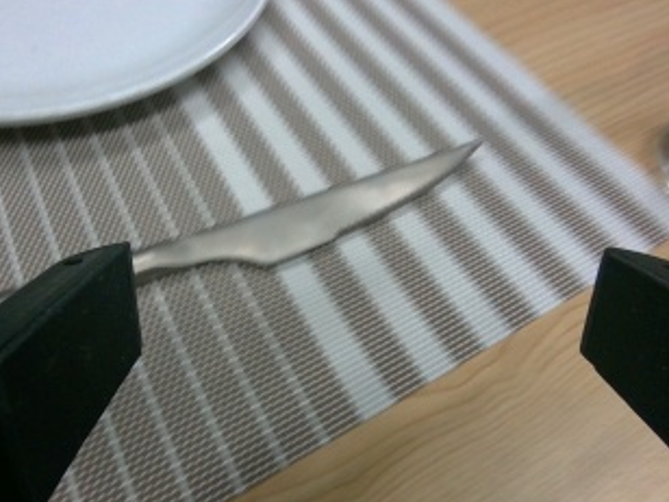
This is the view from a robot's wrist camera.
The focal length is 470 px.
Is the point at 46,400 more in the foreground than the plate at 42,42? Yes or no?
yes
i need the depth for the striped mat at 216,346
14 cm
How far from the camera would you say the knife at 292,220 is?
17 cm
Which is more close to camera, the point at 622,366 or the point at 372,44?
the point at 622,366
